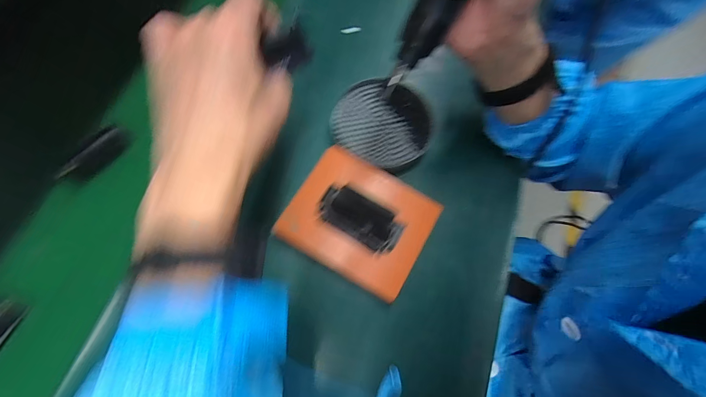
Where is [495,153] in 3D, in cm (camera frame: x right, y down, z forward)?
(17.2, -5.5, 38.1)

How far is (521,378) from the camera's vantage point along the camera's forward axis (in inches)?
15.14

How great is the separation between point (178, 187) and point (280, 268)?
0.549ft

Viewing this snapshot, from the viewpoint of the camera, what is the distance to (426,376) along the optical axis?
29.8 centimetres

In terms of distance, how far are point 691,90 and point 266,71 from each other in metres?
0.34

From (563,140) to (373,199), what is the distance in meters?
0.21

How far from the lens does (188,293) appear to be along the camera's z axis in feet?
0.46

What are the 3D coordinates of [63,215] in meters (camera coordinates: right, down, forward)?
(-0.317, 0.019, 0.345)

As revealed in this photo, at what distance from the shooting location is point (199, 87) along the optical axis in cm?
17.8

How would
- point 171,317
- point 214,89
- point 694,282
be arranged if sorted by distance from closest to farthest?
point 171,317 → point 214,89 → point 694,282

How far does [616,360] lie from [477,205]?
169 mm

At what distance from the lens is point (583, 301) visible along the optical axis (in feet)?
0.93

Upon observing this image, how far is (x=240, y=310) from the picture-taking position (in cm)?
15.2

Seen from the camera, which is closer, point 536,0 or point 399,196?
point 536,0

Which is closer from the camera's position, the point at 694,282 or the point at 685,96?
the point at 694,282

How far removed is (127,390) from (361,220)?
23.6 centimetres

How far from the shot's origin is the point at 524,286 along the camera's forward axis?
0.41m

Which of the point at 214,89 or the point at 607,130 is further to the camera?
the point at 607,130

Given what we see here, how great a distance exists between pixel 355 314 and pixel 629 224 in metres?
0.25

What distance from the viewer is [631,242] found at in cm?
25.9

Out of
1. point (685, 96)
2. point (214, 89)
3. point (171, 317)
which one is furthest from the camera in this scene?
point (685, 96)

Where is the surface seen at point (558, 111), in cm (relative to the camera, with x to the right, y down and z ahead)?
(20.4, -8.7, 31.3)

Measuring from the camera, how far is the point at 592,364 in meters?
0.26
